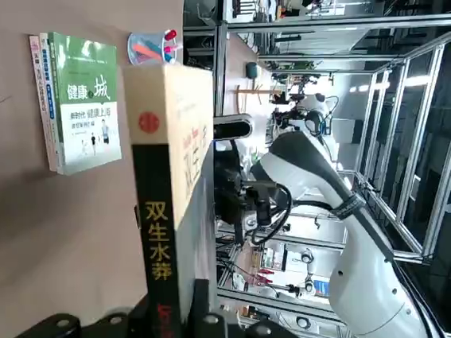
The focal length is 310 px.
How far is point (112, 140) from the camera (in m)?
0.684
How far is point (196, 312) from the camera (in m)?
0.118
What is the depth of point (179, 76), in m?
0.098
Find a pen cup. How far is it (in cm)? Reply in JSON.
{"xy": [145, 47], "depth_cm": 78.3}
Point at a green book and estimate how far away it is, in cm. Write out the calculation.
Location: (83, 64)
Edge pixels: (81, 39), (93, 167)
Apparent size = √((93 - 81)² + (167 - 39)²) = 129 px
Actual size ≈ 23.9 cm
Depth = focal length · actual size / apparent size = 310 · 23.9 / 129 = 57.4 cm
